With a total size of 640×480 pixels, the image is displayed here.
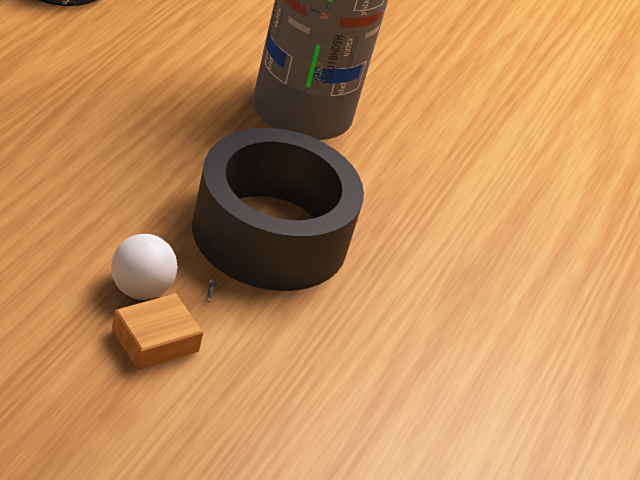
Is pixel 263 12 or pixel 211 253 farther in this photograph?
pixel 263 12

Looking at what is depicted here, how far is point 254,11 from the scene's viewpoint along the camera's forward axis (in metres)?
1.116

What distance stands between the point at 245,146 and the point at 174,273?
0.111m

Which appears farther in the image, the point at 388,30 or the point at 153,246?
the point at 388,30

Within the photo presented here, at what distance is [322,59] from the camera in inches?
37.87

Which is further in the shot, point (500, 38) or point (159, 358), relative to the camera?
point (500, 38)

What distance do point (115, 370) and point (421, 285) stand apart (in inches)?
8.65

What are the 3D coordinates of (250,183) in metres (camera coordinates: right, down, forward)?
(-0.047, -0.038, 0.940)

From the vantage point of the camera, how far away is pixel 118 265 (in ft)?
2.740

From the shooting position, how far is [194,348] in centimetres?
83.0

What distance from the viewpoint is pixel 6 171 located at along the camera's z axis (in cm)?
91.6

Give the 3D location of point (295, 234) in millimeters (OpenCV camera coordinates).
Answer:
(-15, -3, 858)

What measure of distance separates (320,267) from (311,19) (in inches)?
6.88

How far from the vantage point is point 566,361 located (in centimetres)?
89.8

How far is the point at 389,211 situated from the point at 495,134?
0.140m

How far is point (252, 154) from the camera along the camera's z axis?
92.1 centimetres

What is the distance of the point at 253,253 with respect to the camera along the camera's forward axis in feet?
2.851
